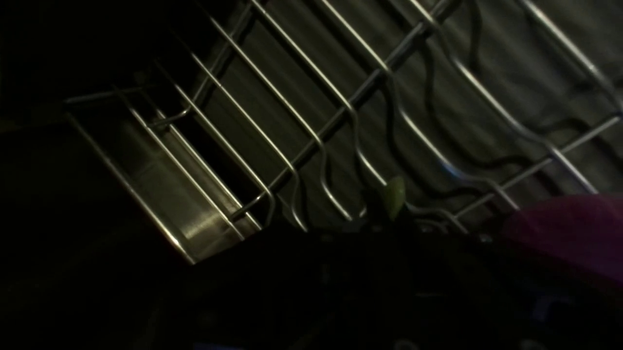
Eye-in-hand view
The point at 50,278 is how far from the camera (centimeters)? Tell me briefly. The point at 50,278 appears at a camera distance of 17.7cm.
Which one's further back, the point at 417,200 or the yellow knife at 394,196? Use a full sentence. Seen from the camera, of the point at 417,200 and the yellow knife at 394,196 the further one is the point at 417,200.
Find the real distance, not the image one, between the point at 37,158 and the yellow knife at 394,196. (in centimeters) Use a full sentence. Between the point at 37,158 and the yellow knife at 394,196, the distance is 21.4cm.
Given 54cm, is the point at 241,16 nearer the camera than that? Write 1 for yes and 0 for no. 1
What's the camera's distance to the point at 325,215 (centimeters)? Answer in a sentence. The distance from the camera to the point at 325,215 comes out to 26.5cm.
